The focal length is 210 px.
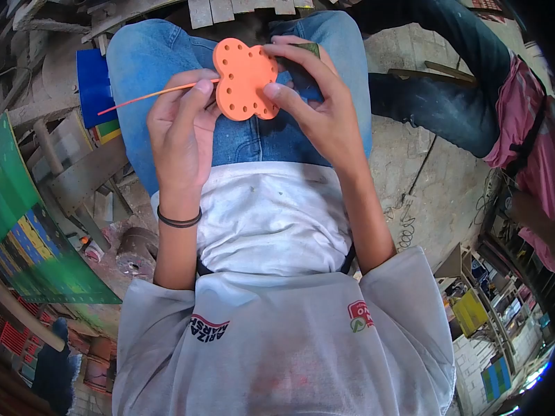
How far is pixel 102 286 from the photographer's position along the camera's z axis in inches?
9.95

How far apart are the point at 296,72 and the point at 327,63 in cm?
3.7

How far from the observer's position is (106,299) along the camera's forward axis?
0.27 metres

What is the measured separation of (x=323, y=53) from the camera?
0.550 feet

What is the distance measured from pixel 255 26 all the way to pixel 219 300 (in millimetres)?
860

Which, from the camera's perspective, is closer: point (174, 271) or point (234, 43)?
point (234, 43)

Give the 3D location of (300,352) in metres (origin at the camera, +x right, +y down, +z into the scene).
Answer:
(0.023, 0.126, 0.156)

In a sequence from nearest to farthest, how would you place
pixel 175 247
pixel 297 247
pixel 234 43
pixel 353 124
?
pixel 234 43 → pixel 353 124 → pixel 175 247 → pixel 297 247

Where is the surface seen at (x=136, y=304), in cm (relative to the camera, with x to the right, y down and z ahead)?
(-19.3, 13.6, 22.8)

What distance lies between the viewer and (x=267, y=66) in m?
0.17

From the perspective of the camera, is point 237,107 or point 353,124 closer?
point 237,107

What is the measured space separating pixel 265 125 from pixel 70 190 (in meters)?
0.43

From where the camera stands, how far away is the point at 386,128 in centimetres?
86.7

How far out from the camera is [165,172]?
0.552 feet

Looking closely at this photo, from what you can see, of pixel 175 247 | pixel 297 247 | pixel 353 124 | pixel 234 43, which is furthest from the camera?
pixel 297 247

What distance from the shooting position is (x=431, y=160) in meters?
0.99

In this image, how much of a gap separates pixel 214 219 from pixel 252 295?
10.7cm

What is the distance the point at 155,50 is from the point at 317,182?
290 mm

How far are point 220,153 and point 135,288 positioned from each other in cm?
22.3

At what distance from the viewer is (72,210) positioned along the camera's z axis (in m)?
0.30

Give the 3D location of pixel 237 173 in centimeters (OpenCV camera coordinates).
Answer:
(-4.9, -4.4, 26.2)

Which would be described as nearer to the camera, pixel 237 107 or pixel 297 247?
pixel 237 107

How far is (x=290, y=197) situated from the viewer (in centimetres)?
28.4
